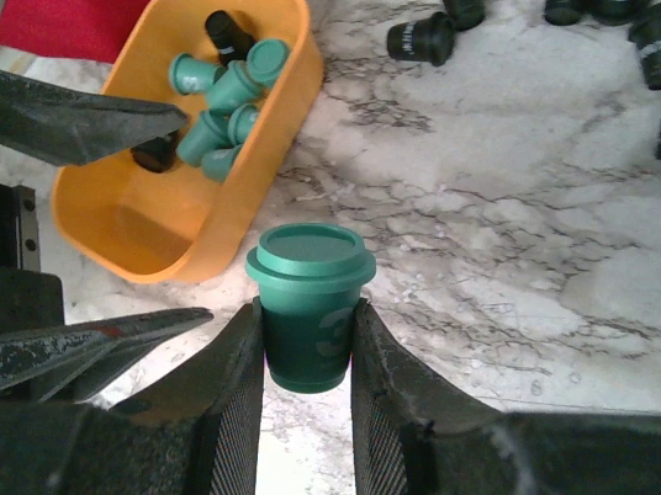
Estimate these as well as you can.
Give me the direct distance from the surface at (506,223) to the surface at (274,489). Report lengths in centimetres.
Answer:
23.7 centimetres
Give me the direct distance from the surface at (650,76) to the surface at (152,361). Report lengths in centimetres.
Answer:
39.8 centimetres
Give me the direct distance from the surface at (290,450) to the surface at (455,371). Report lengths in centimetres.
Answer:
12.5 centimetres
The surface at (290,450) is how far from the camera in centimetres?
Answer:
32.8 centimetres
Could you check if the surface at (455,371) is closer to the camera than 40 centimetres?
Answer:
yes
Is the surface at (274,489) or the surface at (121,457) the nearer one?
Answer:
the surface at (121,457)
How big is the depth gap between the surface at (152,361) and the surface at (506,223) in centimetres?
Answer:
6.8 centimetres
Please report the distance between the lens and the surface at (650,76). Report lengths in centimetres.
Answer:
29.4 centimetres
